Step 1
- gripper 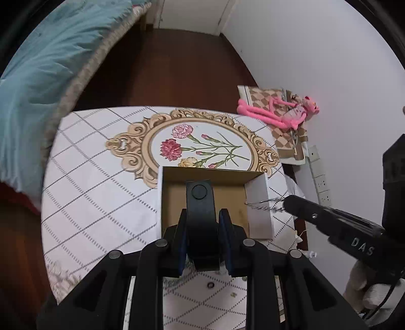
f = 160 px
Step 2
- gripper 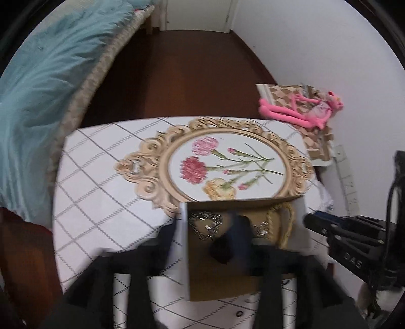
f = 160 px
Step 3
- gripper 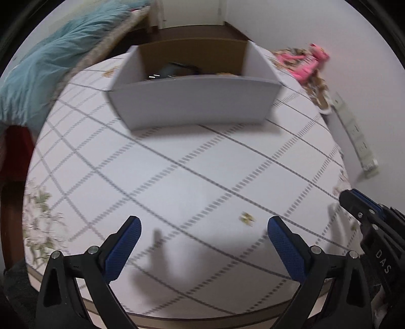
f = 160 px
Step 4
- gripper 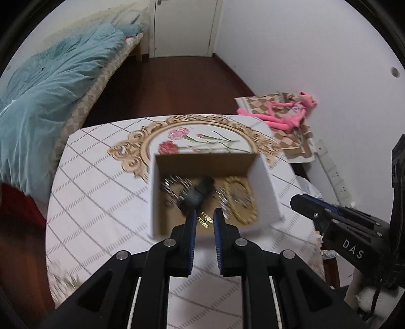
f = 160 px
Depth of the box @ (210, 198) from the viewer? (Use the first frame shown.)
About 3.9 inches.
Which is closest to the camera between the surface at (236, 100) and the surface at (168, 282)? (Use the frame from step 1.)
The surface at (168, 282) is closer to the camera.
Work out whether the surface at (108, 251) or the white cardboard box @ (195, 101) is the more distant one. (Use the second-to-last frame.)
The white cardboard box @ (195, 101) is the farther one.
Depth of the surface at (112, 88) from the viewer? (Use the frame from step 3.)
It's about 4.8 inches away.
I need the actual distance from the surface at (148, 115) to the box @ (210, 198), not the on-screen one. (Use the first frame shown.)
I'd say 11.3 inches.
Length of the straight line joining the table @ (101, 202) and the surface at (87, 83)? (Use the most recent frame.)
That's roughly 18.9 inches.
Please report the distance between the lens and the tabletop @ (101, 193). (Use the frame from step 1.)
Roughly 9.2 inches.
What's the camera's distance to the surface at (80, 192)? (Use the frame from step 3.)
I'd say 5.8 inches.
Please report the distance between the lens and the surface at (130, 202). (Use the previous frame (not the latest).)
It's 5.8 inches away.
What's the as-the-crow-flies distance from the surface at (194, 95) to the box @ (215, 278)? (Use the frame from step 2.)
That's roughly 38.8 inches.
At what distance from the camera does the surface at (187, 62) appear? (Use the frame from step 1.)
44.4 inches.
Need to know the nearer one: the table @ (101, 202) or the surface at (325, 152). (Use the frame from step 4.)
The closer one is the table @ (101, 202).
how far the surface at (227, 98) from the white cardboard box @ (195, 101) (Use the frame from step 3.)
About 1.3 inches.
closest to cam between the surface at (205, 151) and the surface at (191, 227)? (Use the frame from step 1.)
The surface at (191, 227) is closest.
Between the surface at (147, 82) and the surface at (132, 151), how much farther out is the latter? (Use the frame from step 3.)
My estimate is 2.1 inches.
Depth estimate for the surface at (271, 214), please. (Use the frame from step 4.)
It's 8.6 inches away.
